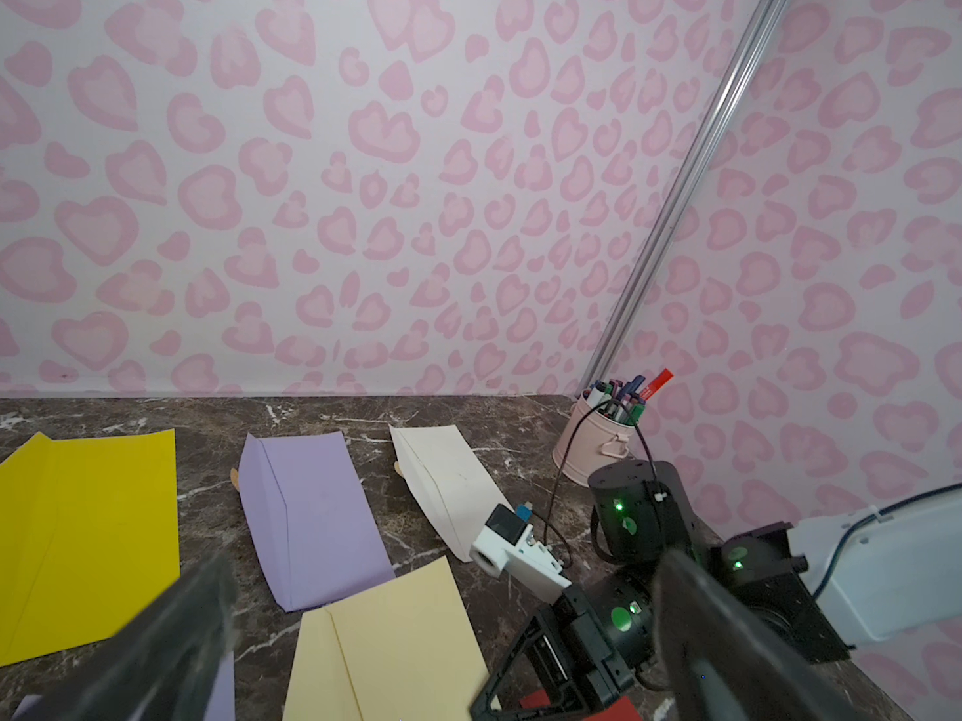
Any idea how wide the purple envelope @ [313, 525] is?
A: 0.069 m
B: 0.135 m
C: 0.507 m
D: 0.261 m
B: 0.135 m
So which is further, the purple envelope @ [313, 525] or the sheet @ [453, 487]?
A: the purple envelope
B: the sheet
B: the sheet
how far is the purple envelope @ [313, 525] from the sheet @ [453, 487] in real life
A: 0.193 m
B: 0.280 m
A: 0.193 m
